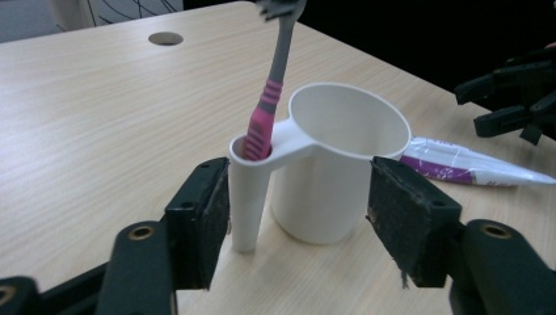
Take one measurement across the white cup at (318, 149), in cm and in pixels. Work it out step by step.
True size ≈ 11.6 cm
Edges: (315, 83), (324, 243)
Apparent size = √((324 − 315)² + (243 − 83)²) = 160 px
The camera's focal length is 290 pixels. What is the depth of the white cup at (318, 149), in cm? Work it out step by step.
Depth = focal length × true size / apparent size = 290 × 11.6 / 160 = 21.0 cm
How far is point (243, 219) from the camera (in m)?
0.170
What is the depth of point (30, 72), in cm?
31.2
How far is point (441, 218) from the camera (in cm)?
7.0
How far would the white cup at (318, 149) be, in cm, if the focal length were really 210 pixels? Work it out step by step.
Depth = focal length × true size / apparent size = 210 × 11.6 / 160 = 15.2 cm
